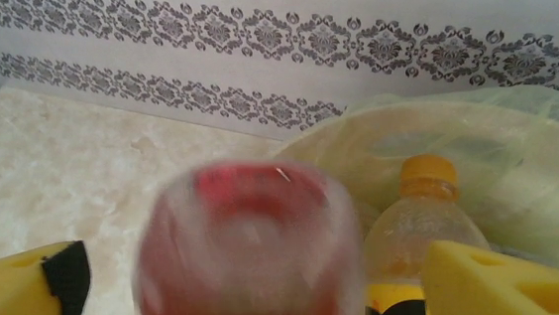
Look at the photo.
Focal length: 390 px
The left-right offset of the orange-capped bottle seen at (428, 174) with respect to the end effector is 9.9 centimetres right.
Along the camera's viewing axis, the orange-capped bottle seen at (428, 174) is 21.8 centimetres out.
